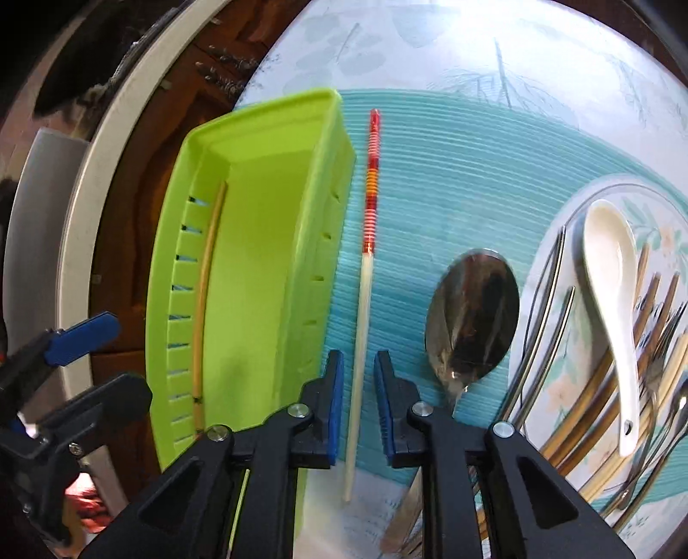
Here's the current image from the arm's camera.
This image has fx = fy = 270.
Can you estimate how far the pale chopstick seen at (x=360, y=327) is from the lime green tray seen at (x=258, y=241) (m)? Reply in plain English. The lime green tray seen at (x=258, y=241) and the pale chopstick seen at (x=360, y=327) are 0.089 metres apart.
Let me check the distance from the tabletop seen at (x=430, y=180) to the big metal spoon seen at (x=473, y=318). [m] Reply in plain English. Taking depth into account, the tabletop seen at (x=430, y=180) and the big metal spoon seen at (x=473, y=318) are 0.079 metres apart.
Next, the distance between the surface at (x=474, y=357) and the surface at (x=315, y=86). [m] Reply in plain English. The distance of the surface at (x=474, y=357) from the surface at (x=315, y=86) is about 0.217 metres.
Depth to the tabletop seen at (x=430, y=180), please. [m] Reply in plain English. The estimated depth of the tabletop seen at (x=430, y=180) from the camera is 0.133 metres.
